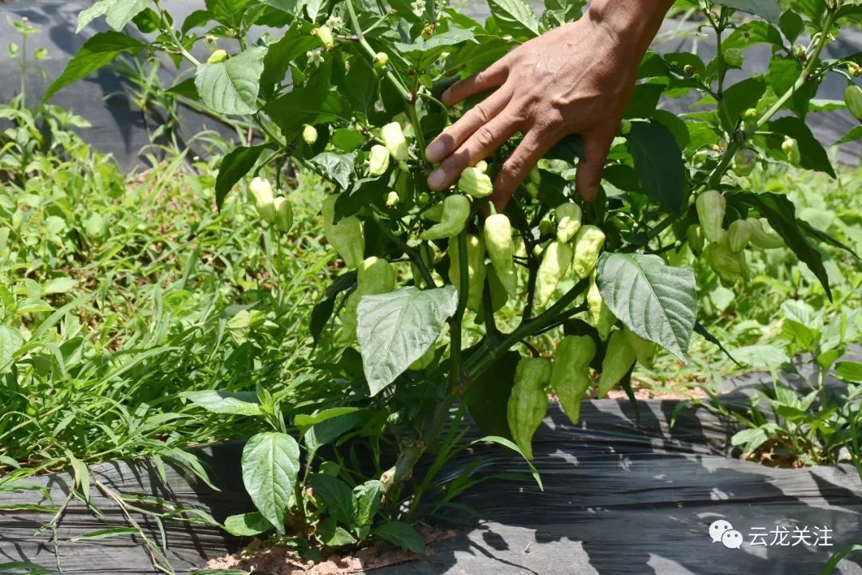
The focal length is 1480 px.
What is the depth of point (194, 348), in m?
1.311
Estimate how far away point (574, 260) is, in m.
1.052
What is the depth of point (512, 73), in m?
1.064
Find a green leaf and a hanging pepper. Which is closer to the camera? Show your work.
Green leaf: pixel (400, 329), depth ≈ 99.5 cm
Hanging pepper: pixel (527, 401), depth ≈ 112.5 cm
Depths: 99.5 < 112.5
Answer: green leaf
